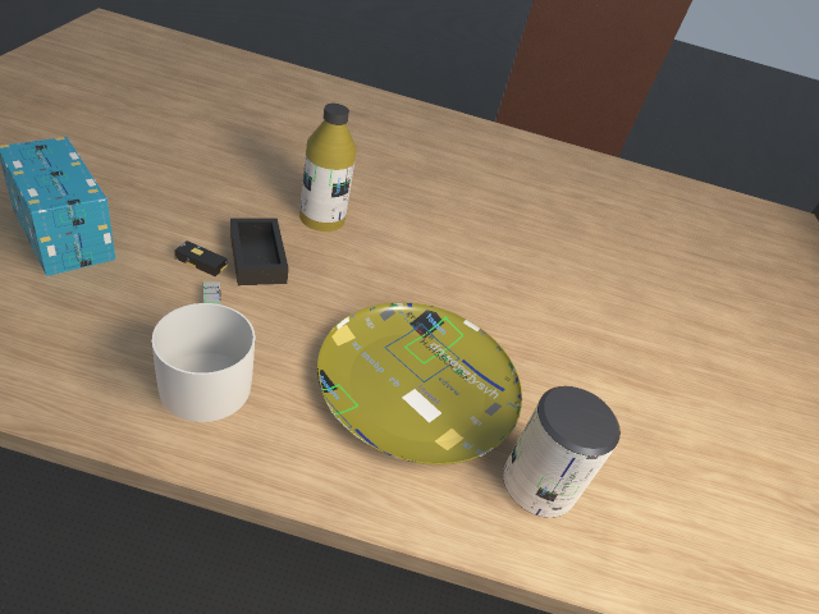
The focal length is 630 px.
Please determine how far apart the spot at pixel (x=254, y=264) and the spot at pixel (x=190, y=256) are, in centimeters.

7.3

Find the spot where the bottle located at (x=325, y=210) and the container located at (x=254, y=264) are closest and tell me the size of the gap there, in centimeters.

4.4

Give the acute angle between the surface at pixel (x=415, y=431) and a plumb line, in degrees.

90

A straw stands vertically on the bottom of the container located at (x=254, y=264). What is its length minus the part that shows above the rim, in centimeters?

1.7

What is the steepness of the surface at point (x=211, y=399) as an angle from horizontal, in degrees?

89

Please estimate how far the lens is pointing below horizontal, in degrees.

42

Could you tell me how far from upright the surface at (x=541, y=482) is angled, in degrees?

0

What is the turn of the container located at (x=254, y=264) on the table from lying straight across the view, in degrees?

74

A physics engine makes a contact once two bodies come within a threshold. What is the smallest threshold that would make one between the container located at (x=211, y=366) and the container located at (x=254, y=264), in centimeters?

10.8

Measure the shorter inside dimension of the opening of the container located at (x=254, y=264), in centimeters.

4.2

